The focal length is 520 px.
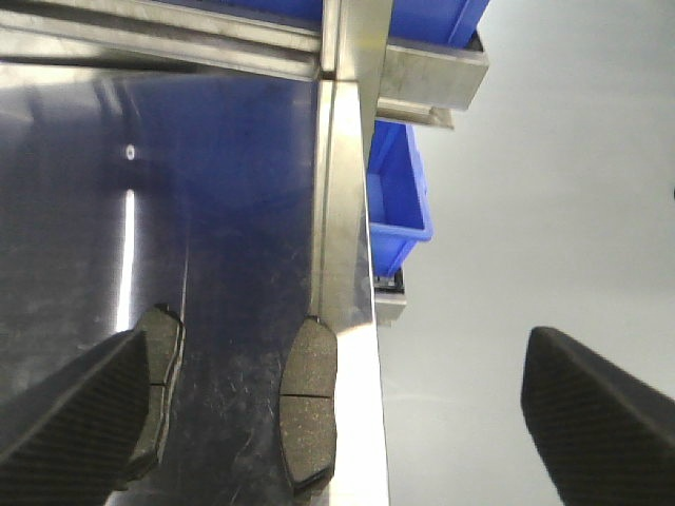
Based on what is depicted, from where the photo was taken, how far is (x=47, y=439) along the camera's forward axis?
0.076 metres

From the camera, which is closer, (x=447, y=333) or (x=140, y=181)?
(x=140, y=181)

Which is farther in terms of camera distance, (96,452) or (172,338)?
(172,338)

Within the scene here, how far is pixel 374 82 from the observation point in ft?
1.783

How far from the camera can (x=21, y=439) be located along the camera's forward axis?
7.1 cm

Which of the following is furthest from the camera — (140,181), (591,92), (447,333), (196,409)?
(591,92)

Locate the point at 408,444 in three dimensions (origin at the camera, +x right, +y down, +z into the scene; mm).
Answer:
(150, 445, 1112)

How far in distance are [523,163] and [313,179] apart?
4.453ft

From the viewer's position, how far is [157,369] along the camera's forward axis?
322 mm

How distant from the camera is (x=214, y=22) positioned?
0.541 m

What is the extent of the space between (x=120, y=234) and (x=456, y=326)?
1.023 m

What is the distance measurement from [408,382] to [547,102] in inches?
46.82

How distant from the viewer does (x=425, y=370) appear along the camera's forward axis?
1.212 metres

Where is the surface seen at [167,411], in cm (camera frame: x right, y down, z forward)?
(-10.2, 10.6, 31.5)

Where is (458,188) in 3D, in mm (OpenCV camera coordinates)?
(363, -142, 1571)

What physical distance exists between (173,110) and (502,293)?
1074mm

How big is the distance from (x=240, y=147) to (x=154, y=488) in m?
0.284

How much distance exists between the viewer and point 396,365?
1214 mm

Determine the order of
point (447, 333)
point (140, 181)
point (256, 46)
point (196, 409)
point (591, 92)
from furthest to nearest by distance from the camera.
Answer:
point (591, 92) > point (447, 333) > point (256, 46) > point (140, 181) > point (196, 409)

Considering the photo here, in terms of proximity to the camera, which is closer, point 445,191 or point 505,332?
point 505,332

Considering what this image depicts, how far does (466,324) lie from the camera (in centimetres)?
129.2

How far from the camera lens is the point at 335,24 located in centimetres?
49.9

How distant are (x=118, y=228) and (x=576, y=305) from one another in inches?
48.86
